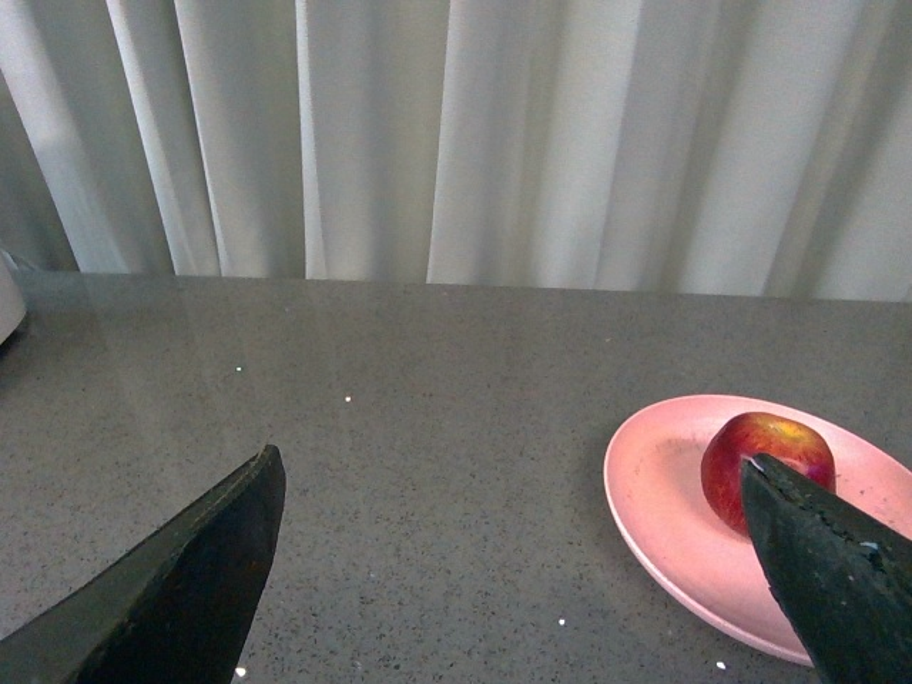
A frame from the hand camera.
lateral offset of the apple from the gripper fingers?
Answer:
right by 18.0 cm
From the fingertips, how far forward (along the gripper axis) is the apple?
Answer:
20.7 cm
